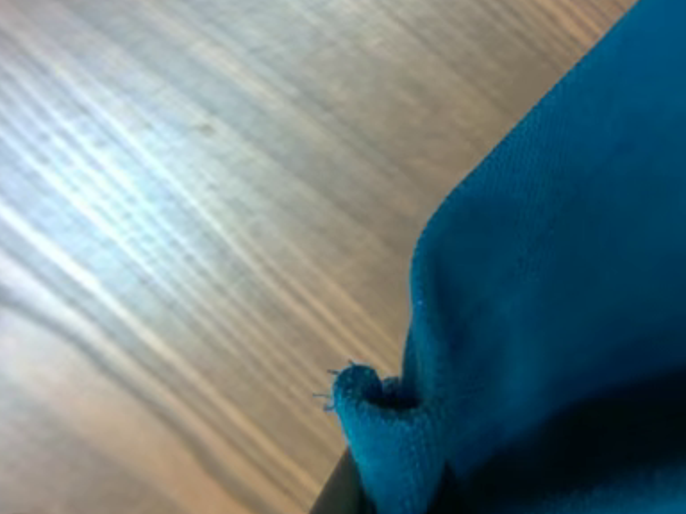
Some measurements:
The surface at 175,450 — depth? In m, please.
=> 0.285 m.
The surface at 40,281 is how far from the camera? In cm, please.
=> 26.9 cm.
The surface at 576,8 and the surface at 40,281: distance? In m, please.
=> 0.244 m.
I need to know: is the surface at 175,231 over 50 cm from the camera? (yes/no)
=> No.
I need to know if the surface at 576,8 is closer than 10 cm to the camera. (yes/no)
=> No.
